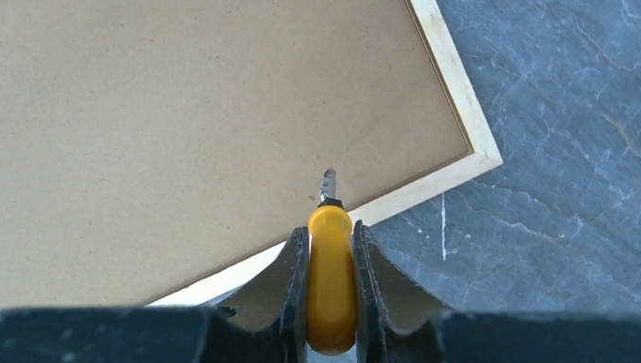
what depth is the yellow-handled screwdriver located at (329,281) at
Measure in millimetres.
92 millimetres
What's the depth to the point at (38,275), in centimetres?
29.1 centimetres
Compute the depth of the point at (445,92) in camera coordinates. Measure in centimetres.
26.8 centimetres
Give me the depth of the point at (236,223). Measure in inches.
11.0 inches
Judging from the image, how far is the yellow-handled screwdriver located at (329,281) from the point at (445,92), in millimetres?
210 millimetres
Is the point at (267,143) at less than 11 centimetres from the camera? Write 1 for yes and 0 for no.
0
